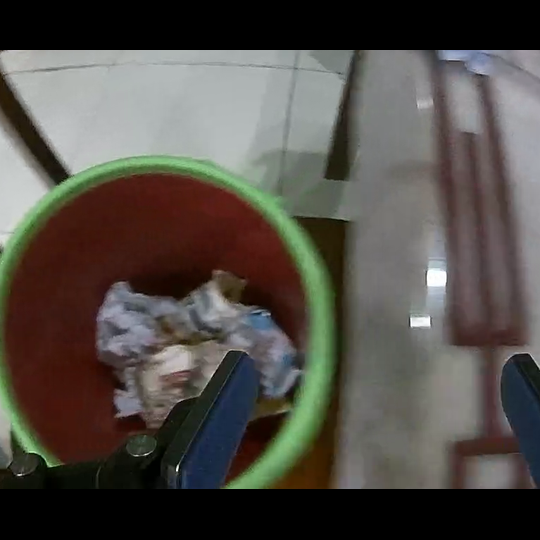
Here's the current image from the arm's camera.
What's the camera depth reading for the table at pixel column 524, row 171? approx. 20.9 cm
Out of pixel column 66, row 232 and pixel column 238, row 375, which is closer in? pixel column 238, row 375
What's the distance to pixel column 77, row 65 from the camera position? approx. 121.3 cm
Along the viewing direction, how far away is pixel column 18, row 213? approx. 104.0 cm
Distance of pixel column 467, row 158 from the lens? approx. 21.1 cm
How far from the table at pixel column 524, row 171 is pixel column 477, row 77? approx. 7.5 cm
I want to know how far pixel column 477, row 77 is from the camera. approx. 23.4 cm
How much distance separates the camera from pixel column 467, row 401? approx. 16.8 cm
